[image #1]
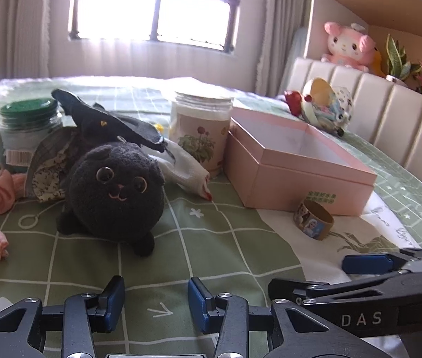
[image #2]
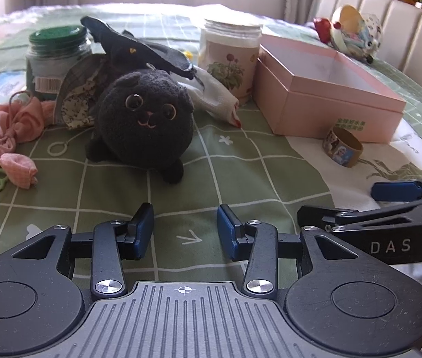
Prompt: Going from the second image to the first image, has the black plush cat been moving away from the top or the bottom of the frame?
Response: the top

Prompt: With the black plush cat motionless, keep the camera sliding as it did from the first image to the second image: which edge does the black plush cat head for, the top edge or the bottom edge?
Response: the top edge

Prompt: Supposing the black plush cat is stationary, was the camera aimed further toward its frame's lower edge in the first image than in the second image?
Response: no

